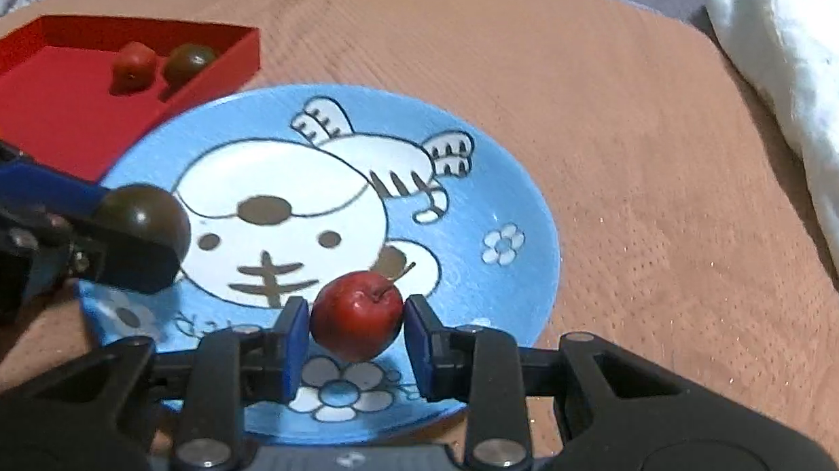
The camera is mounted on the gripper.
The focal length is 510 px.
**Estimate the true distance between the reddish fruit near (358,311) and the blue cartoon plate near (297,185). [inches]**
~5.2 inches

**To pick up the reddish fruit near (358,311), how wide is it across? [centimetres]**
~2.5 centimetres

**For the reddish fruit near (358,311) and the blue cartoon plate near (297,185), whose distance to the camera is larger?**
the blue cartoon plate

